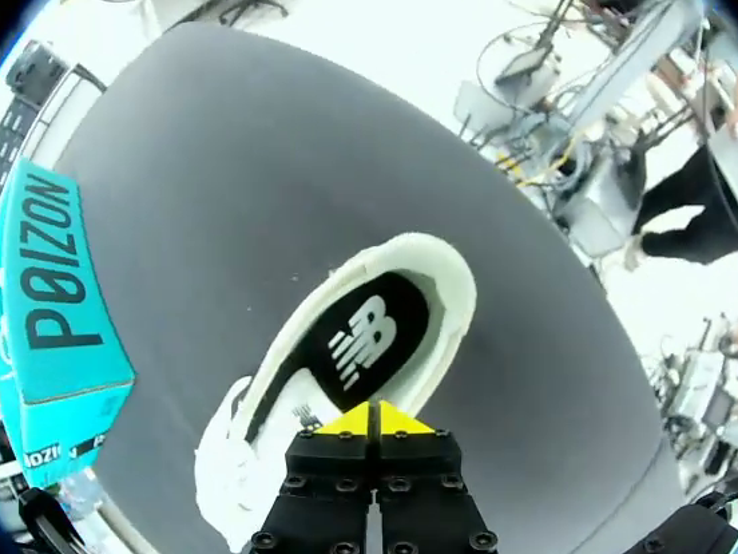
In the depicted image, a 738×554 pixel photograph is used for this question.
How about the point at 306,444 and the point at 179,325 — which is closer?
the point at 306,444

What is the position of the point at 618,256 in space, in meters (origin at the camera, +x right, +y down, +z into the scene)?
(1.155, -0.124, 0.932)

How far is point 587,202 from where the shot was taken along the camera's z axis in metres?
0.684

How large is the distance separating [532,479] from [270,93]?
0.483 m

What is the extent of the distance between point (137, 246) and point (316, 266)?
22.3 cm

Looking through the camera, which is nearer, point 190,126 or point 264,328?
point 264,328

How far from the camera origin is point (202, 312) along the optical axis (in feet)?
0.730

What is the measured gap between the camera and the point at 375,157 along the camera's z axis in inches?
9.16

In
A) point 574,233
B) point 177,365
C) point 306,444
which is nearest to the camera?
point 306,444

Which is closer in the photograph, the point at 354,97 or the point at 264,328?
the point at 264,328

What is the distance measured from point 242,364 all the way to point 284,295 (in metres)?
0.071

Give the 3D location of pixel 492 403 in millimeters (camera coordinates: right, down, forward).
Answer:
(101, 102, 198)

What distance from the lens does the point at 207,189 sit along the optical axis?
0.240 metres

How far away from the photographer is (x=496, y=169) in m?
0.227

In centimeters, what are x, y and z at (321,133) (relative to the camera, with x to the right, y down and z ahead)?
(-4.5, -13.6, 24.0)

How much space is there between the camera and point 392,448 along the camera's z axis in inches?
2.96

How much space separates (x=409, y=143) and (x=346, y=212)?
0.284ft

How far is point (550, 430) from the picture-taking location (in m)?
0.189

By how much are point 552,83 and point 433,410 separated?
123.6cm

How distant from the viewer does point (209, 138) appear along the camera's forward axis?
250 millimetres

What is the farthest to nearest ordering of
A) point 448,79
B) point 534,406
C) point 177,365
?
point 448,79
point 177,365
point 534,406

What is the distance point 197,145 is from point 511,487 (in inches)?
18.86

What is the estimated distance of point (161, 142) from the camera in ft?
0.845
